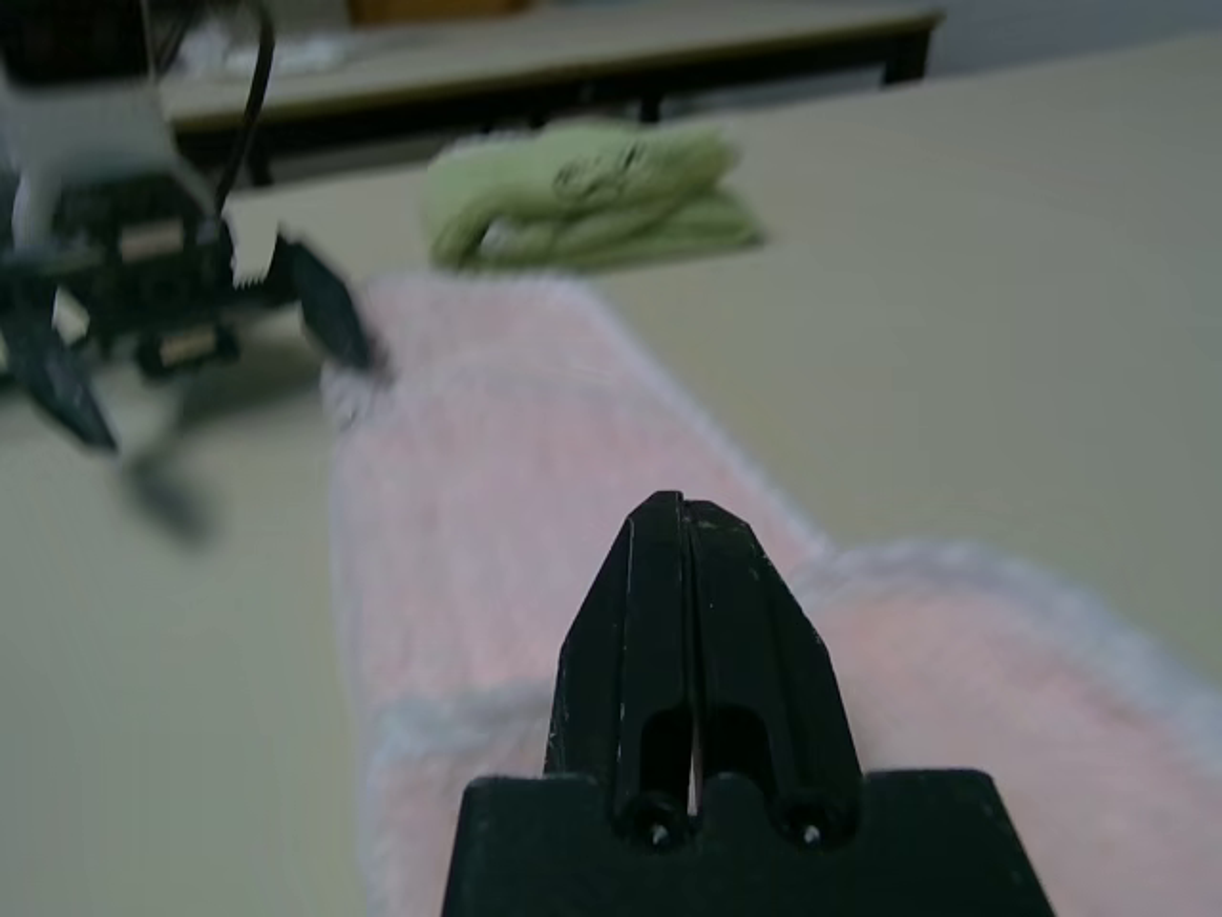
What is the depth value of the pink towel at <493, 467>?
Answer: 23.4 centimeters
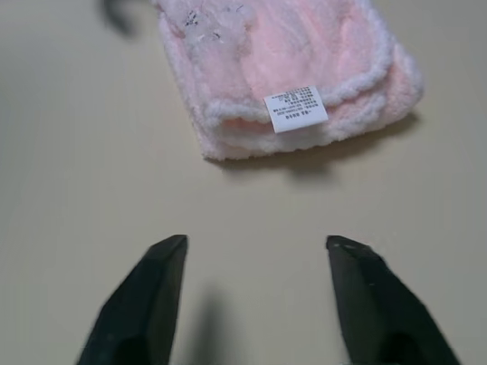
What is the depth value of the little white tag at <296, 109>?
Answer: 17.5 centimeters
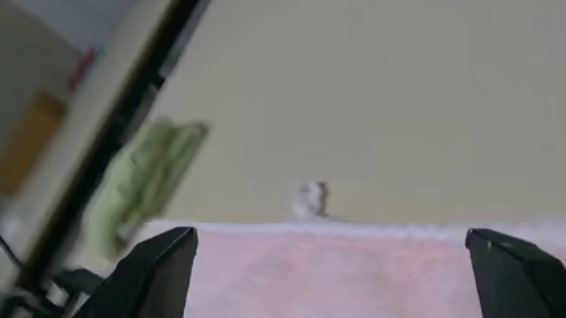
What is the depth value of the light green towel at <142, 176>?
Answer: 55.2 centimeters
